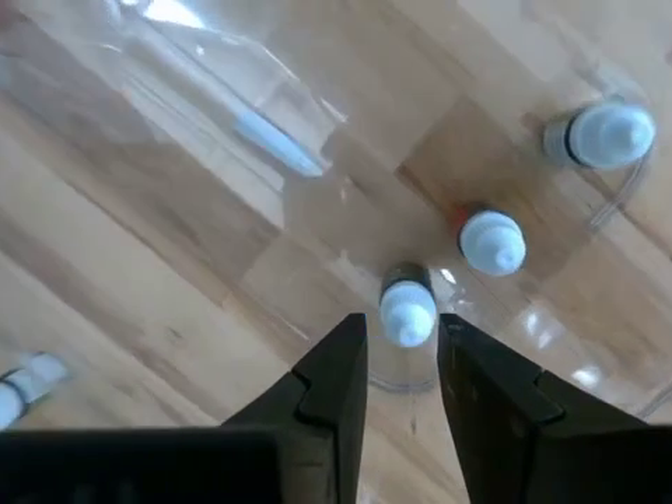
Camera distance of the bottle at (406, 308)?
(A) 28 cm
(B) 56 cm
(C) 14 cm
C
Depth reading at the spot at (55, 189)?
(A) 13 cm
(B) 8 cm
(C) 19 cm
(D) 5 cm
C
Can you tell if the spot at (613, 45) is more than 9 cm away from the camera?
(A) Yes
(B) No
A
